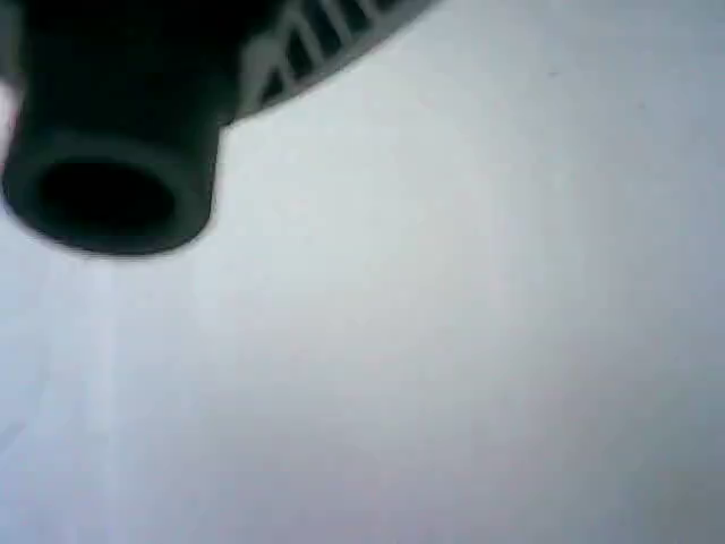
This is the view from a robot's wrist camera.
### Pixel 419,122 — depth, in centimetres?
around 19.7cm

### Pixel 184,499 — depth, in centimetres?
around 24.1cm

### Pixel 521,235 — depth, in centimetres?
around 20.7cm

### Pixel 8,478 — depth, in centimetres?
around 24.1cm

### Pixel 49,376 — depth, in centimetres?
around 22.7cm

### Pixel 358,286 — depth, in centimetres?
around 21.4cm

